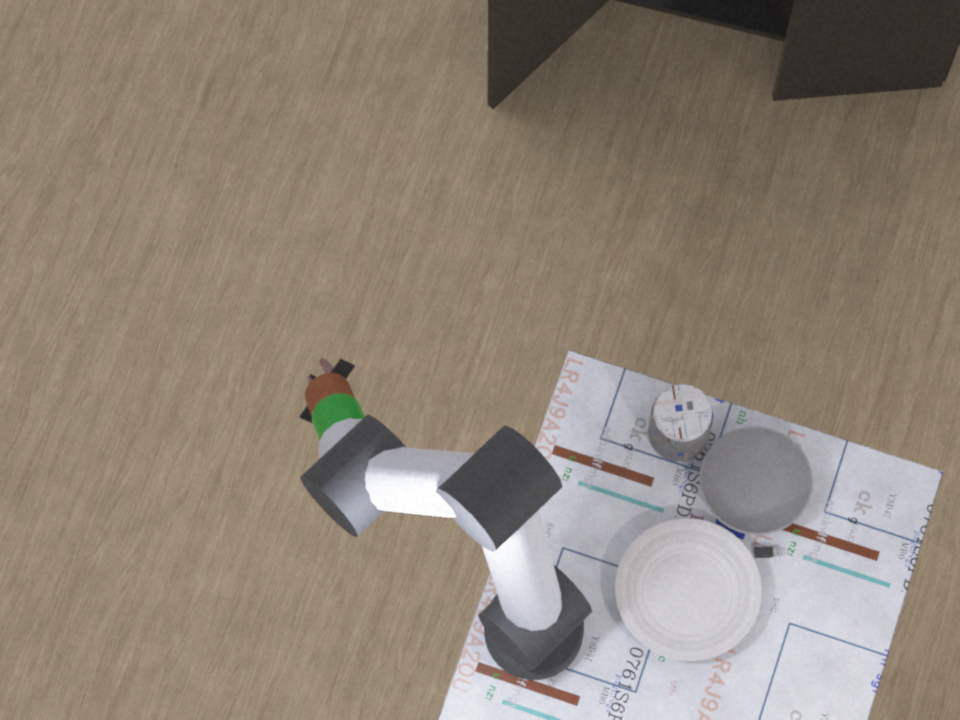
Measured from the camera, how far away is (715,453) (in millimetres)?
3879

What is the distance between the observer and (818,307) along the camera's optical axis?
4.684 meters

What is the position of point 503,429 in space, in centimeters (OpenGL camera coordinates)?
(2.8, -8.3, -333.7)

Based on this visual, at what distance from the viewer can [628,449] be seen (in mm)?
3908

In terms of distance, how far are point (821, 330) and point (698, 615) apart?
0.974 meters

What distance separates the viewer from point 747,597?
3.823 metres

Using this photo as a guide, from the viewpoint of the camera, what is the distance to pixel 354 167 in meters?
4.767

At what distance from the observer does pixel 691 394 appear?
12.553 ft

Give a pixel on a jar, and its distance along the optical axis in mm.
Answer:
(680, 422), 3813 mm

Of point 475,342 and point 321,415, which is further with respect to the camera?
point 475,342

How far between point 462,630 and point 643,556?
727 mm

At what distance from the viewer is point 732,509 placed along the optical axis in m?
3.873

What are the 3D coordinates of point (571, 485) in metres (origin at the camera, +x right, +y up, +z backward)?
(0.128, -0.176, -3.891)

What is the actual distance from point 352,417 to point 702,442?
1.911ft

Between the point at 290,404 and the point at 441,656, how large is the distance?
497 millimetres

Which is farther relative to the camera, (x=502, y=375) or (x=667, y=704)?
(x=502, y=375)

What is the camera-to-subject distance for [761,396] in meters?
4.633

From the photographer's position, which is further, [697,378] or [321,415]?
[697,378]

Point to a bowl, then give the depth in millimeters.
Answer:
(756, 480), 3889 millimeters
